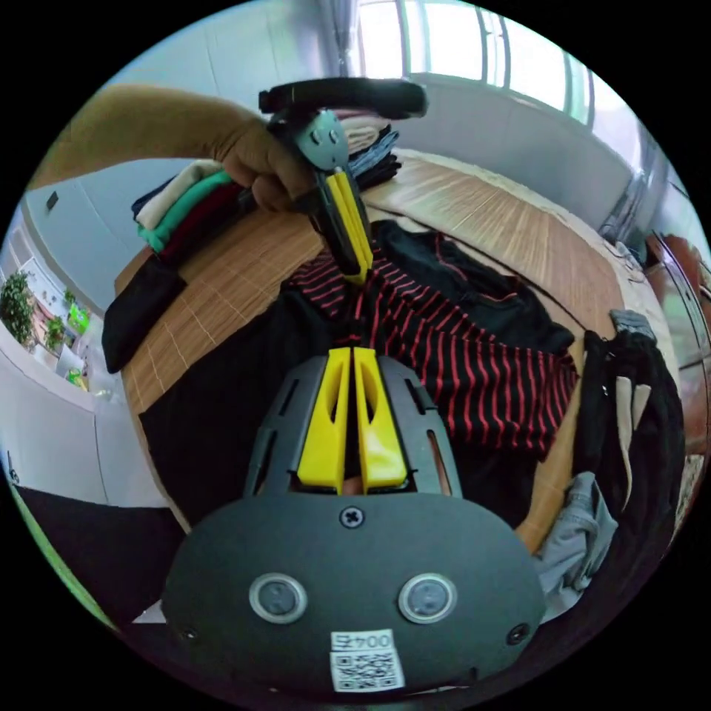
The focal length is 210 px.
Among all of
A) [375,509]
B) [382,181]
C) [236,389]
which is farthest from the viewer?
[382,181]

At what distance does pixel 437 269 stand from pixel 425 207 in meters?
0.24

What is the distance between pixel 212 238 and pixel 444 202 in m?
0.62

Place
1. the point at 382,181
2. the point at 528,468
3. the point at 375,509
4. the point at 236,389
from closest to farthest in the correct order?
the point at 375,509
the point at 528,468
the point at 236,389
the point at 382,181

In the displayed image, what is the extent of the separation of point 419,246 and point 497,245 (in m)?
0.18

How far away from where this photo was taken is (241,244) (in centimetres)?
38.7

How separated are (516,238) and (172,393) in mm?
744

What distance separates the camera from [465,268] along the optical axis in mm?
292

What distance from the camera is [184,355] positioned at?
271mm

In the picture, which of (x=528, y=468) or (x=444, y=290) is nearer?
(x=528, y=468)

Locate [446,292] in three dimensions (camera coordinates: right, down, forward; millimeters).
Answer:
(130, -100, 276)

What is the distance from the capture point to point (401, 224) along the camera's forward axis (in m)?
0.36

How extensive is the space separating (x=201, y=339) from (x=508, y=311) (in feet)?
1.59

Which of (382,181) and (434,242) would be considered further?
(382,181)

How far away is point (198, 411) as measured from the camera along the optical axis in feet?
0.74

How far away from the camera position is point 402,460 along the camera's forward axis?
6.4 centimetres

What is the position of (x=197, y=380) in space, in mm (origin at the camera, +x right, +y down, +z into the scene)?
(-232, 28, 245)

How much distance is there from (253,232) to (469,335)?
507 mm

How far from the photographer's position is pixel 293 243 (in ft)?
1.19

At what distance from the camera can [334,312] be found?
0.846 ft

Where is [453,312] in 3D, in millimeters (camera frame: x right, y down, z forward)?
(129, -65, 257)

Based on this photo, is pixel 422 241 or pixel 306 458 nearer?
pixel 306 458

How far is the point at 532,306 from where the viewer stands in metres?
0.26
